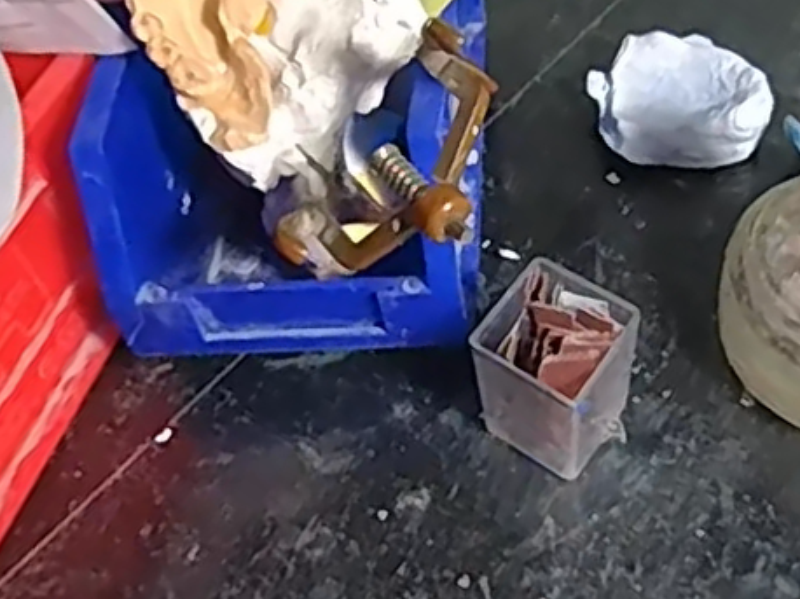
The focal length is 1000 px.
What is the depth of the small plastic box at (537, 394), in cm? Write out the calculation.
Endpoints: (609, 291), (511, 447)
Physical size ≈ 5.1 cm
Size in pixels = sqrt((609 - 511)^2 + (447 - 291)^2) = 184 px
Distance = focal length * physical size / size in pixels = 1000 * 5.1 / 184 = 27.7 cm
